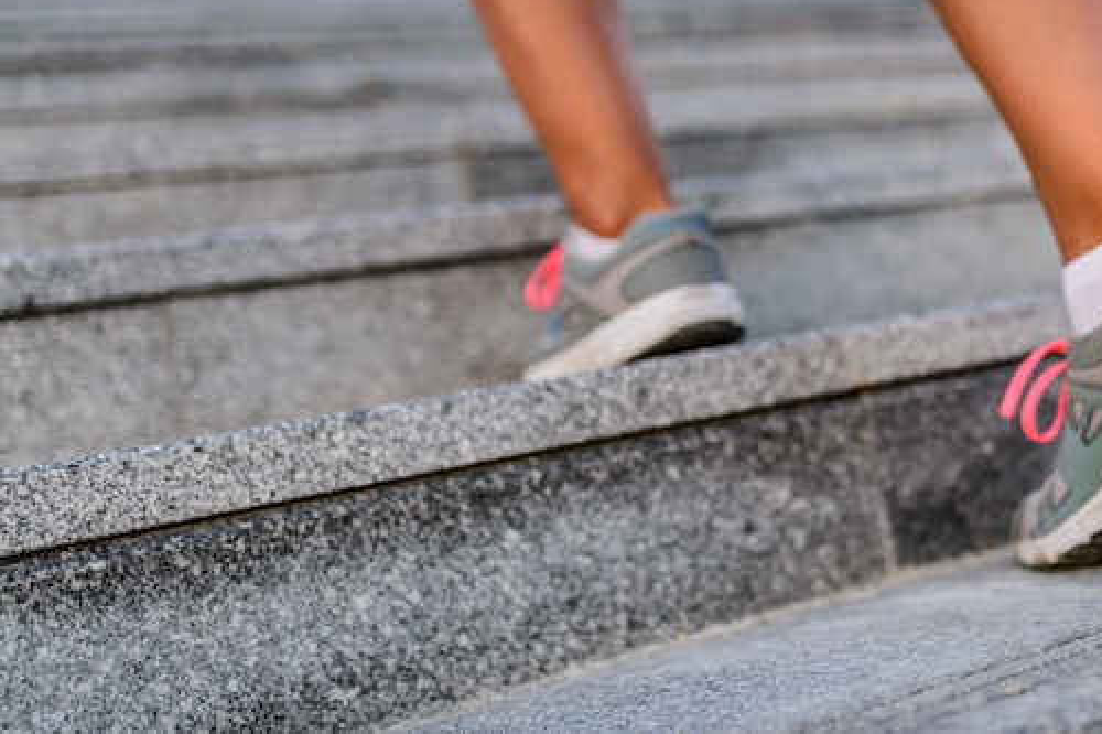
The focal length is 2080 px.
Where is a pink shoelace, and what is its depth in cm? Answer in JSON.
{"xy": [1039, 393], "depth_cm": 125.0}
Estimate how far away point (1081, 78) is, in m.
1.11
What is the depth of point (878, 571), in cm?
130.6
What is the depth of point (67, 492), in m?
1.07
